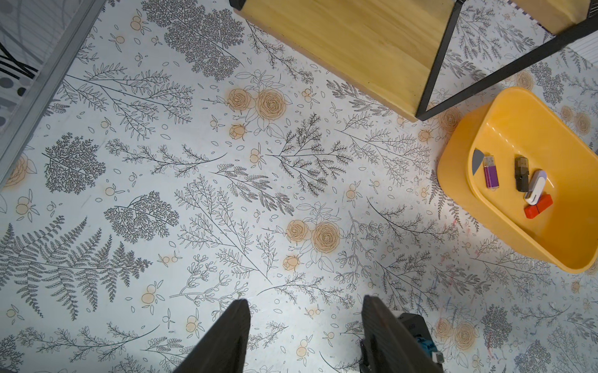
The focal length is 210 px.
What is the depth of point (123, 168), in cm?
23.8
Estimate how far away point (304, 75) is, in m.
0.284
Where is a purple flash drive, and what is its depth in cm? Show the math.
Position in the image: (491, 174)
Endpoints: (488, 156), (493, 189)
Apparent span = sqrt((493 - 488)^2 + (189 - 156)^2) = 33 px
True span: about 5.0 cm
Depth = focal length * true span / apparent span = 210 * 5.0 / 33 = 31.8 cm
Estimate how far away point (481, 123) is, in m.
0.264
